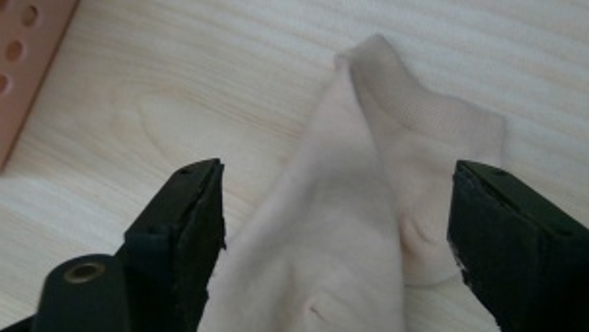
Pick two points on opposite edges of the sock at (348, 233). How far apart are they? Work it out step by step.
Physical size ≈ 7.6 cm
Edges: (271, 189), (436, 285)
Apparent size = √((436 − 271)² + (285 − 189)²) = 191 px
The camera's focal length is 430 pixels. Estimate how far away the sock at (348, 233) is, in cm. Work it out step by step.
Distance = focal length × physical size ÷ apparent size = 430 × 7.6 ÷ 191 = 17.1 cm
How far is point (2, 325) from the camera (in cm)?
19.0
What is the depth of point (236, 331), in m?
0.177
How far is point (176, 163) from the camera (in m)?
0.182
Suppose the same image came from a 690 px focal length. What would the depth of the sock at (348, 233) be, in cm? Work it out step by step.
Distance = focal length × physical size ÷ apparent size = 690 × 7.6 ÷ 191 = 27.5 cm
